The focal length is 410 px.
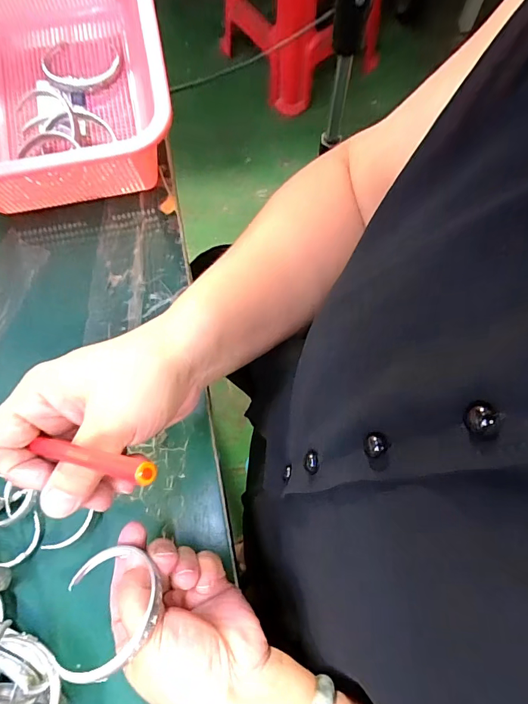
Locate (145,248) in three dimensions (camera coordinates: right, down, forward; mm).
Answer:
(-100, -83, 373)

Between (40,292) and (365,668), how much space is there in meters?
0.36

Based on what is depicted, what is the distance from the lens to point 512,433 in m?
0.13

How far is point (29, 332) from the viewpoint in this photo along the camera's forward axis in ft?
1.13

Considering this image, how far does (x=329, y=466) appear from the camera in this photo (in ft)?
0.63

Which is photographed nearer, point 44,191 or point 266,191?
point 44,191

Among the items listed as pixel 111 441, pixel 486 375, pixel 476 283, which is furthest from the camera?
pixel 111 441

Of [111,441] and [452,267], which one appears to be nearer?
[452,267]

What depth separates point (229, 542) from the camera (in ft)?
0.91

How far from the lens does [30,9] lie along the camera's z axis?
0.45m

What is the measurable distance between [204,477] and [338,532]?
0.456ft

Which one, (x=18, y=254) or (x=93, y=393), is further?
(x=18, y=254)

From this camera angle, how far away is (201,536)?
0.28 metres

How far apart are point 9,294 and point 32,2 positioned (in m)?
0.29

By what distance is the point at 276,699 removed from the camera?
189 mm

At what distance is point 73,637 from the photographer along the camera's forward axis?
10.17 inches

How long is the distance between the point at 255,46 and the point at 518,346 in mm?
1457

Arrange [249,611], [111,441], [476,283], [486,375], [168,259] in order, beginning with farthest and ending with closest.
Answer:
[168,259], [249,611], [111,441], [476,283], [486,375]

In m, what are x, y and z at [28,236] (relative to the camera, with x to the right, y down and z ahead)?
(-0.200, -0.093, 0.379)

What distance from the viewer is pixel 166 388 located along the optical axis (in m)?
0.21

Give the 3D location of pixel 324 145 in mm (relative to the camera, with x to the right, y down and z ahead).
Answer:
(119, -384, 871)

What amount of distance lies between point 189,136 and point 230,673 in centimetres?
135.5

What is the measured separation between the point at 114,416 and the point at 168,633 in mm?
114
